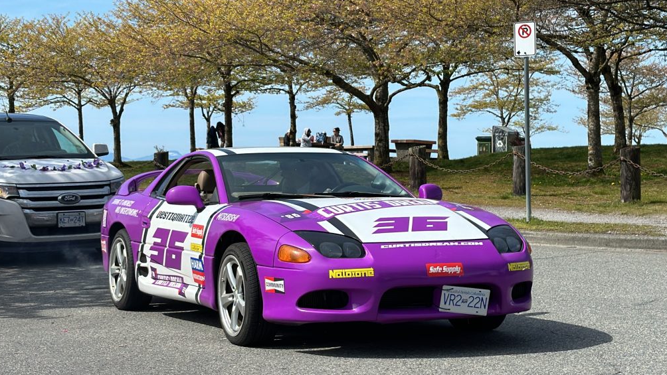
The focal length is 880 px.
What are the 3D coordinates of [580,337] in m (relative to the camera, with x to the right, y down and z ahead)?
(1.71, 1.04, 6.09)

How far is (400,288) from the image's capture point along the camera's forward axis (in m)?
5.43

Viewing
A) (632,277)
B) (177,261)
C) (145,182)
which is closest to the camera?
(177,261)

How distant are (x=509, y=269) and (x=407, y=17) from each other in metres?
18.6

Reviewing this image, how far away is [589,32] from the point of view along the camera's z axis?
22008 mm

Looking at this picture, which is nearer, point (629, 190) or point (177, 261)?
point (177, 261)

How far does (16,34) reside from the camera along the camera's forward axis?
1751 inches

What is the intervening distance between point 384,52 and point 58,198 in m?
18.0

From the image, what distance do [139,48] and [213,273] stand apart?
2448 centimetres

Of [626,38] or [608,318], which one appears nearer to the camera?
[608,318]

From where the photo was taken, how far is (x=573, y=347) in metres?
5.74

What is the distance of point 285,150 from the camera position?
7.20 metres

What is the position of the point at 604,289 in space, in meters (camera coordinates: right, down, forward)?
(2.59, 0.98, 8.39)

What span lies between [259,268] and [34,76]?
116 ft

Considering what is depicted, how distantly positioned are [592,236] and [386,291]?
7.97m

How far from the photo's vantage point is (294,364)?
5.26 metres

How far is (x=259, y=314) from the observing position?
5.63 m

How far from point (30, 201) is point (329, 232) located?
20.7ft

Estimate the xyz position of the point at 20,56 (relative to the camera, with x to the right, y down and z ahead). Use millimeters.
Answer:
(-14157, -5945, 39739)

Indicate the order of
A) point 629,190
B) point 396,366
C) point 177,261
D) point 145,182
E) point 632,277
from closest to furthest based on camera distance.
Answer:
point 396,366 < point 177,261 < point 632,277 < point 629,190 < point 145,182

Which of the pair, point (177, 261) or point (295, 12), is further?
point (295, 12)

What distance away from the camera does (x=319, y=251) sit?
5.36 meters

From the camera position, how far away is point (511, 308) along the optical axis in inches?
226
